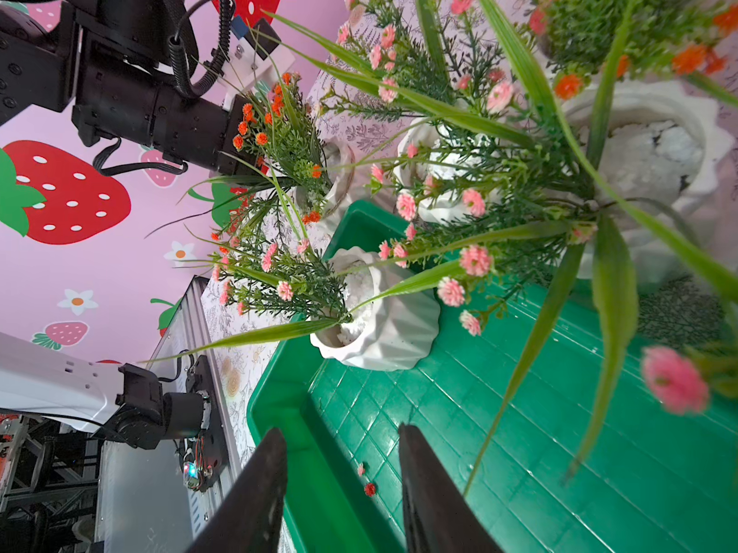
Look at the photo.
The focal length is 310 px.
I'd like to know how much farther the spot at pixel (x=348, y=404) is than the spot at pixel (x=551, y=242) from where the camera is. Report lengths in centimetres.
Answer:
My estimate is 18.1 centimetres.
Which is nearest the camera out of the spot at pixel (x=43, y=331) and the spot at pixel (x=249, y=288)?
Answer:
It's the spot at pixel (x=249, y=288).
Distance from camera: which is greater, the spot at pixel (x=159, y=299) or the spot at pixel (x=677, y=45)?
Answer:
That would be the spot at pixel (x=159, y=299).
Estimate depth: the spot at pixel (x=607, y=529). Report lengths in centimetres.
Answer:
It's roughly 18.7 centimetres from the lens.
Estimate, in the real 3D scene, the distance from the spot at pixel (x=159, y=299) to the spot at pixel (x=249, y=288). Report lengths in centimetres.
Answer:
It's about 61.2 centimetres.
